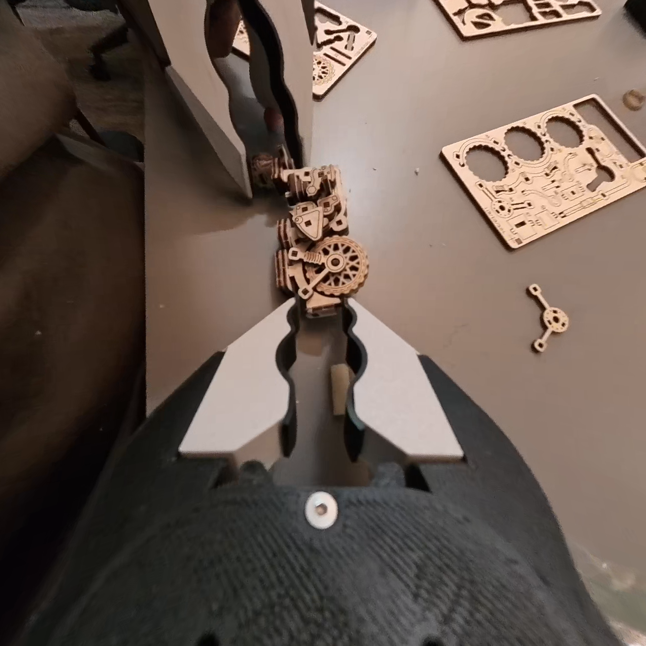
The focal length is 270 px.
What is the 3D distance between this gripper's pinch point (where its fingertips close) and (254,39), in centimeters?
15.4

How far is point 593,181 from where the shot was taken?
207 mm

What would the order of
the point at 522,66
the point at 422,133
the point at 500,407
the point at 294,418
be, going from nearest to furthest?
the point at 294,418 < the point at 500,407 < the point at 422,133 < the point at 522,66

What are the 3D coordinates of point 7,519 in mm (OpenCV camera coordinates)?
(-116, 72, 100)

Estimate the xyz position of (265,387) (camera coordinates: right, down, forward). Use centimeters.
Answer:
(-1.7, 1.9, 8.0)

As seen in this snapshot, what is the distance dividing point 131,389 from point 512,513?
0.532ft

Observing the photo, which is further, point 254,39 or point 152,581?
point 254,39

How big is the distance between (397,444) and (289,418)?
0.028 meters

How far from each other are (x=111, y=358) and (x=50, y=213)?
7.2 centimetres

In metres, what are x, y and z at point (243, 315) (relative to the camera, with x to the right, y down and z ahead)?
(-0.045, -0.004, 0.153)

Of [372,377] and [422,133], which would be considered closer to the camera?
[372,377]

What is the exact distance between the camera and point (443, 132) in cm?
20.7

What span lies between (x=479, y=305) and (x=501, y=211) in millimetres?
74

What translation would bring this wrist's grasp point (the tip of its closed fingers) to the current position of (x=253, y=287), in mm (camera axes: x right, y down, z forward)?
(-41, -6, 5)

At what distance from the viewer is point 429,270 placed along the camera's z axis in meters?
0.172

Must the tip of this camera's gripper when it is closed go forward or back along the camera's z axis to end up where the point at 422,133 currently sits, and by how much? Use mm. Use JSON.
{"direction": "forward", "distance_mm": 52}

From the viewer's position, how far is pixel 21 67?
11.9 centimetres

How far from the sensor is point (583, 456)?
14.9cm

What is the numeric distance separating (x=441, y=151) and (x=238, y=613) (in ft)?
0.820

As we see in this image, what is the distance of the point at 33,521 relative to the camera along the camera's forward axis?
0.356 ft

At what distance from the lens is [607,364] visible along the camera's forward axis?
0.166 meters

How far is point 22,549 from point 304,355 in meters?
0.137

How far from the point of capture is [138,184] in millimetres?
175

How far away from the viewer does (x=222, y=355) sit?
9.2 centimetres

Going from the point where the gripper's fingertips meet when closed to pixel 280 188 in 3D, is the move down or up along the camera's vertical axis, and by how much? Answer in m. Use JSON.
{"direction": "up", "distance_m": 0.065}

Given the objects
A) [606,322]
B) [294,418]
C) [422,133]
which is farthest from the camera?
[422,133]

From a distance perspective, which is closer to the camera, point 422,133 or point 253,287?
point 253,287
